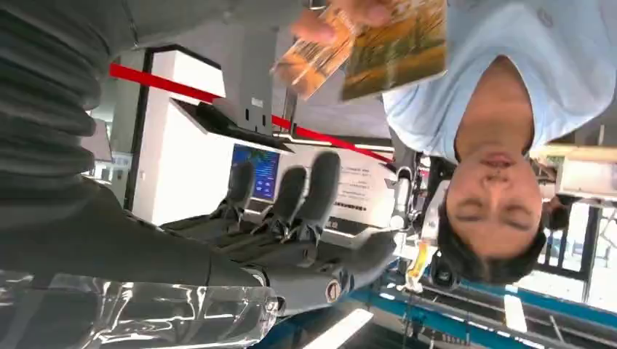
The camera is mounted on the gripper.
1. Let me know the depth of the point at (426, 219). In meters, please. Digits only.
1.78
